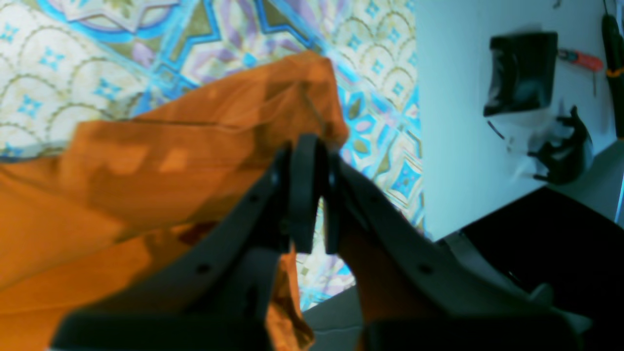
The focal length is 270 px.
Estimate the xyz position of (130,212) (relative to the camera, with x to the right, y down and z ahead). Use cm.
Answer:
(-10.7, 2.1, 15.6)

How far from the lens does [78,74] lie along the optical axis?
14.3 centimetres

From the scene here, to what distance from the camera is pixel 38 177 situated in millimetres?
135

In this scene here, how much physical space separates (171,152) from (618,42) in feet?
1.843

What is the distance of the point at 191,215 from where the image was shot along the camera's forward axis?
6.68 inches

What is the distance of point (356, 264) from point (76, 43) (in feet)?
0.589

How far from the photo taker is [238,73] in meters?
0.170

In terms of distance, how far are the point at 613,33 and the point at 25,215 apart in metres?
0.628

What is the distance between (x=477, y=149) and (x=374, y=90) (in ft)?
0.523

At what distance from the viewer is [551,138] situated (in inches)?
13.12

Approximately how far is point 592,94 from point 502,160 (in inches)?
7.93

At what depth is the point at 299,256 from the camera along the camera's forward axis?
0.234m

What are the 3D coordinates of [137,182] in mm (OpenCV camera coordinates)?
(-101, 3, 153)

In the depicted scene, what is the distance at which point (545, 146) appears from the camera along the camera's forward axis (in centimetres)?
31.9

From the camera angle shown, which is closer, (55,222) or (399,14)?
(55,222)

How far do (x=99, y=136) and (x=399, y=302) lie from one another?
168 millimetres

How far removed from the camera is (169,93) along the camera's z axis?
16.2cm

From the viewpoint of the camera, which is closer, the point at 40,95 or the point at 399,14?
the point at 40,95

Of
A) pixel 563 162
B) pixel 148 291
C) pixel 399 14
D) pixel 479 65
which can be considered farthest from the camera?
pixel 563 162

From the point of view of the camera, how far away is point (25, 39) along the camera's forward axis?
0.429ft

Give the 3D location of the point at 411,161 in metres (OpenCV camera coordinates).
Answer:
(0.098, -0.014, 0.263)

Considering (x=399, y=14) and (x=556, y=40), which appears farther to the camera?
(x=556, y=40)

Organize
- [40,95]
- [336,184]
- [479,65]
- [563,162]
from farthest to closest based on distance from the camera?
[563,162], [479,65], [40,95], [336,184]
